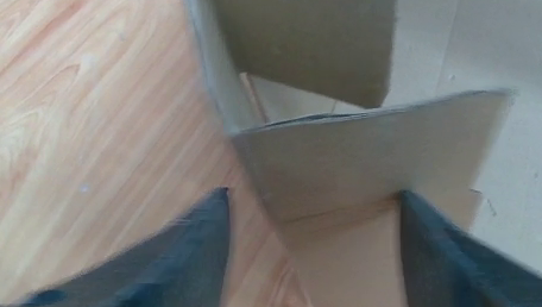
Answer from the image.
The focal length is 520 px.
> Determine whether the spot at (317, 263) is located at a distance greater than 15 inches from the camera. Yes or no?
No
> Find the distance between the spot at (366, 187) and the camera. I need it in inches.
The spot at (366, 187) sits about 5.5 inches away.
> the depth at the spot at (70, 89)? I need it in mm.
314 millimeters or so.
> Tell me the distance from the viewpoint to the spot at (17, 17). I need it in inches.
It's roughly 13.1 inches from the lens.
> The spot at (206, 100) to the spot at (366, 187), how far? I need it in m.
I get 0.194 meters.
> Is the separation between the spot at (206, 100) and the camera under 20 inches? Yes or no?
Yes
